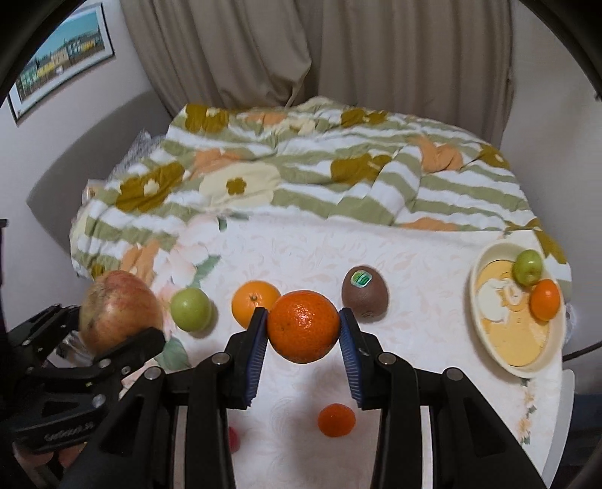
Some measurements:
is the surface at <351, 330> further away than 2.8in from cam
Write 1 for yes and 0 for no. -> 1
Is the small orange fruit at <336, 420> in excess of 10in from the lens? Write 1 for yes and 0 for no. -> 0
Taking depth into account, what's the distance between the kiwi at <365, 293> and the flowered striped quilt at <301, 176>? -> About 21.4in.
